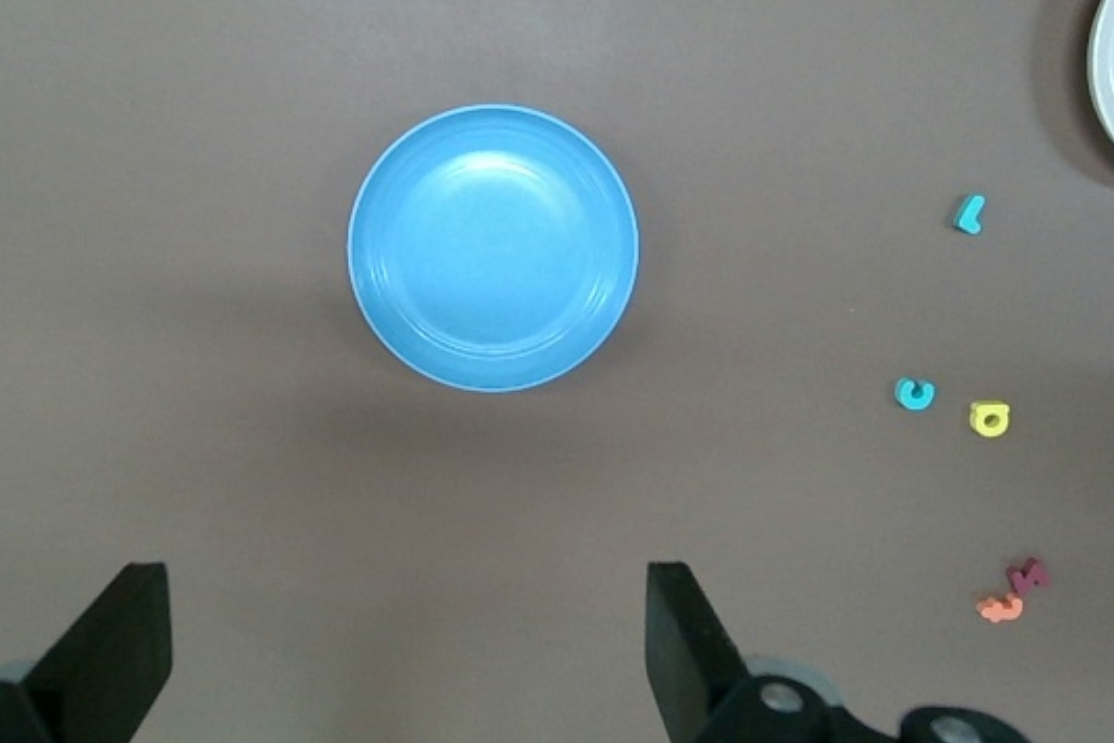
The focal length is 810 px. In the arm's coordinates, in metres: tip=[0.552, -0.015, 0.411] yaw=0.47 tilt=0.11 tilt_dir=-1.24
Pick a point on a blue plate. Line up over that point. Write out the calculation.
Blue plate: at (493, 238)
Going straight down, the gripper lands at: (455, 250)
Offset right in the image ≈ 0.026 m
Offset up in the image ≈ 0.007 m
Image right, in the arm's axes = (cos(yaw), sin(yaw)) = (cos(0.47), sin(0.47)) = (0.892, 0.453)
Image up, in the arm's axes = (-sin(yaw), cos(yaw)) = (-0.453, 0.892)
Move = offset right × image right + offset up × image up = 0.026 × (0.892, 0.453) + 0.007 × (-0.453, 0.892) = (0.020, 0.018) m
Goal = tip + move = (0.552, -0.015) + (0.020, 0.018) = (0.572, 0.003) m
Length of the move = √(0.020² + 0.018²) = 0.027 m
Lined up before the move (within 0.02 m)? 0.027 ≥ 0.02, so no
